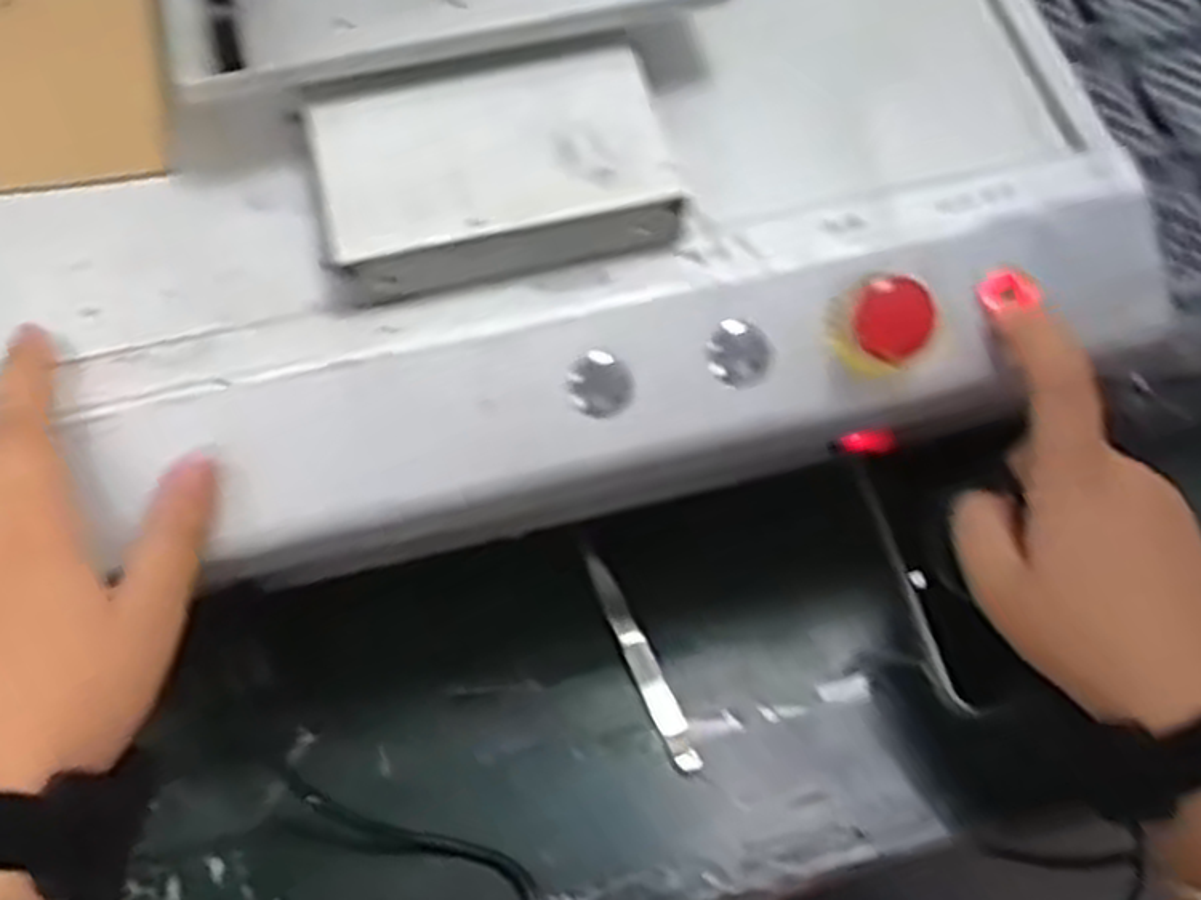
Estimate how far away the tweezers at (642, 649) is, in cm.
50.7
